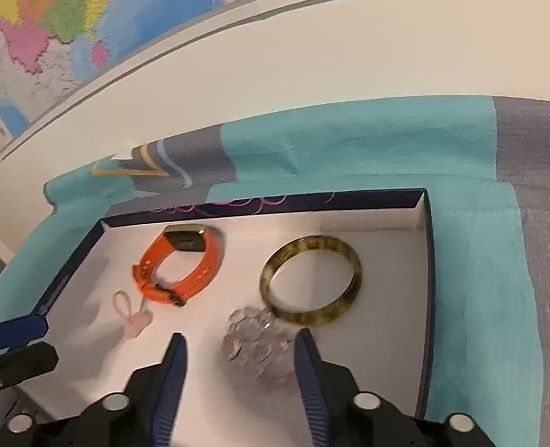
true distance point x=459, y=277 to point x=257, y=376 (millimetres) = 123
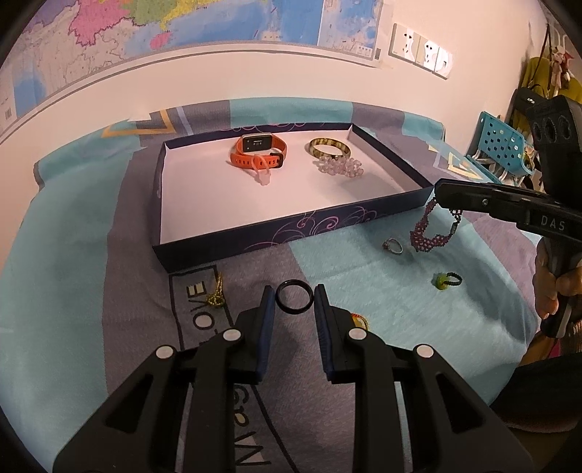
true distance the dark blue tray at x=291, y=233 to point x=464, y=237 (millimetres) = 223
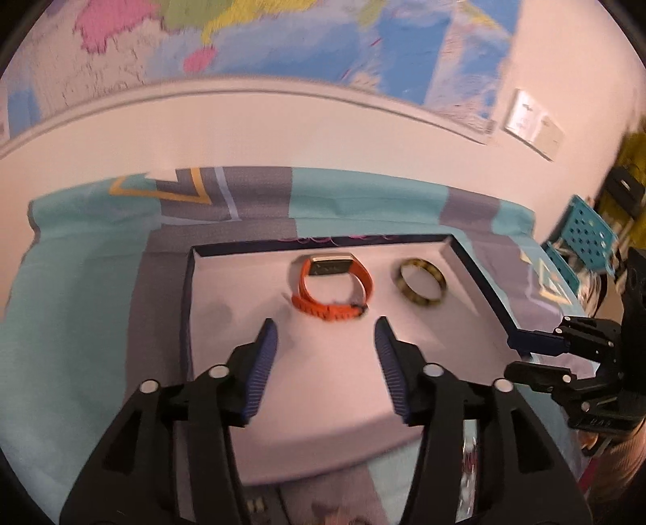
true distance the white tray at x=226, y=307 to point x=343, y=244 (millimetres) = 126
